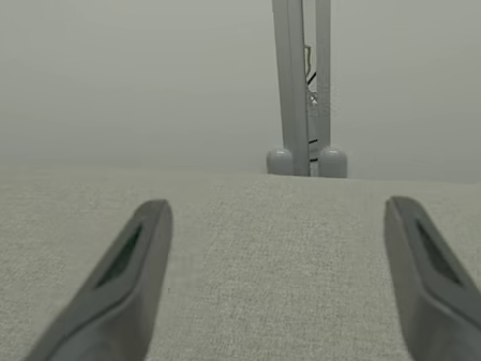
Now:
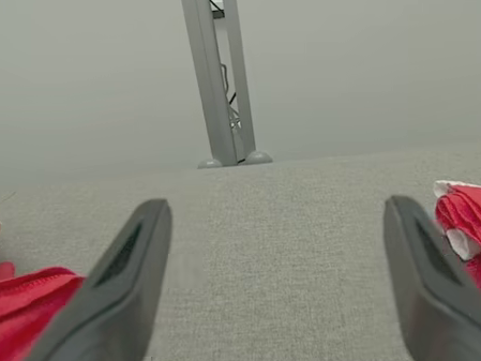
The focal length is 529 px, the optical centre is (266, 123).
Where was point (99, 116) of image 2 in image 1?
[172, 86]
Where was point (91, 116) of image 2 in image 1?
[165, 85]
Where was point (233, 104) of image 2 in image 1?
[311, 86]
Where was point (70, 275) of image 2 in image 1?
hidden
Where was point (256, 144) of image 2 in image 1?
[331, 137]
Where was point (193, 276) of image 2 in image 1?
[239, 327]
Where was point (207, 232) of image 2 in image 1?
[262, 267]
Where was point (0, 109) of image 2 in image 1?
[77, 67]
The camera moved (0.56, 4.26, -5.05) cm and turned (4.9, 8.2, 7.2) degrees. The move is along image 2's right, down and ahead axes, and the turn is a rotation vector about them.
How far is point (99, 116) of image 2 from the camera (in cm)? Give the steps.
Match in image 1: (172, 86)
Lens distortion: small
Without the rotation = (172, 86) rotated by (-4.9, -8.2, -7.2) degrees = (90, 148)
Shift in y = 148 - 116 = 32 px
Pixels from centre = 148 - 123 = 25 px
Depth = (focal length · move down - pixels from centre · move ahead) / shift = (529 · 4.26 - 25 · (-5.05)) / 32 = (2253.54 - (-126.25)) / 32 = 2379.79 / 32 = 74.4 cm
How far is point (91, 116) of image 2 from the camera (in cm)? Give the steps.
Match in image 1: (165, 85)
Lens distortion: small
Without the rotation = (165, 85) rotated by (-4.9, -8.2, -7.2) degrees = (83, 148)
Shift in y = 148 - 116 = 32 px
Pixels from centre = 148 - 123 = 25 px
Depth = (focal length · move down - pixels from centre · move ahead) / shift = (529 · 4.26 - 25 · (-5.05)) / 32 = (2253.54 - (-126.25)) / 32 = 2379.79 / 32 = 74.4 cm
